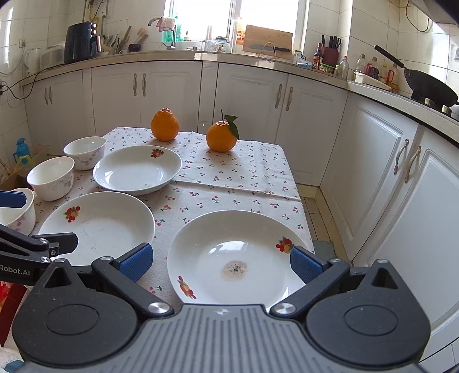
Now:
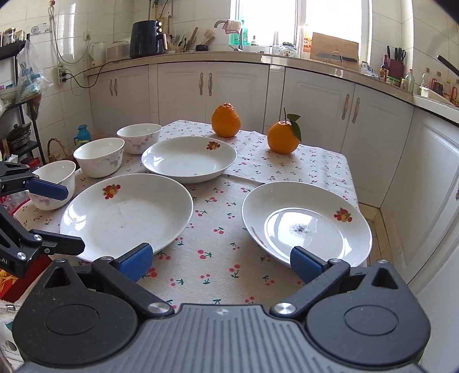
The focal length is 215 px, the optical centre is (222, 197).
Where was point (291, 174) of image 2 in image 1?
[233, 171]
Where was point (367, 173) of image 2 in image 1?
[303, 155]
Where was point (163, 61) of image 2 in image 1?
[98, 64]
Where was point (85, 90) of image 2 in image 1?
[21, 101]
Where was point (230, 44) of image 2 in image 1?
[163, 41]
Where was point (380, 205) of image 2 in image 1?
[319, 184]
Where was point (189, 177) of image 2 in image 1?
[142, 190]
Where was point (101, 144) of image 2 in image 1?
[50, 164]
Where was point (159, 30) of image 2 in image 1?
[93, 32]
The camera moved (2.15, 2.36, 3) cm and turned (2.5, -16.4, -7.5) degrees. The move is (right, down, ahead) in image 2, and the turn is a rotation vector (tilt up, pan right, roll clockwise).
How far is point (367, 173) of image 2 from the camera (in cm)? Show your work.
In image 1: (303, 155)
Lens distortion: too large to triangulate
Estimated depth ~ 102.6 cm
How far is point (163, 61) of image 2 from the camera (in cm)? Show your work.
In image 1: (98, 64)
Lens distortion: too large to triangulate
Estimated depth ~ 112.6 cm
